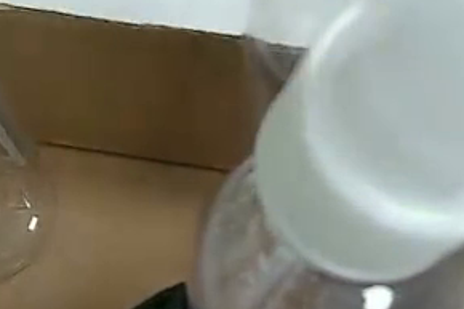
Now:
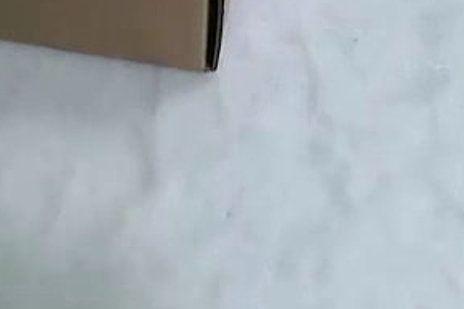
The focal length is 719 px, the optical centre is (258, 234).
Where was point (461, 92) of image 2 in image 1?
out of view
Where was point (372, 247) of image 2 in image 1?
out of view
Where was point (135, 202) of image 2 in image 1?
out of view
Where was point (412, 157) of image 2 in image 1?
out of view
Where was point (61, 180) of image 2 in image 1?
out of view
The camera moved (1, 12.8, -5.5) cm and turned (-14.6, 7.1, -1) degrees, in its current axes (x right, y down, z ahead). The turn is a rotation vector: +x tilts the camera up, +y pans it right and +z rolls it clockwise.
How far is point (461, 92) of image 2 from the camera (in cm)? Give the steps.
Match in image 1: out of view, so can't triangulate
Estimated depth ~ 22.5 cm
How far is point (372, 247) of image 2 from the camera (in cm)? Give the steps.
Match in image 1: out of view, so can't triangulate
Estimated depth ~ 20.7 cm
